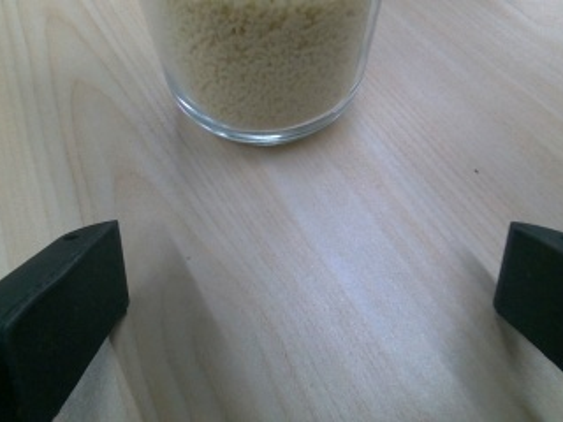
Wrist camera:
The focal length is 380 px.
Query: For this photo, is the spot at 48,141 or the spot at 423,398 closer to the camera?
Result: The spot at 423,398.
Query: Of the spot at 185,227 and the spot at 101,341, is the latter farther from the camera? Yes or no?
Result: No.
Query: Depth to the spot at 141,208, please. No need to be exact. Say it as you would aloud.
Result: Twelve centimetres.
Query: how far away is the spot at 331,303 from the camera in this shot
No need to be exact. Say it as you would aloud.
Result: Eleven centimetres.
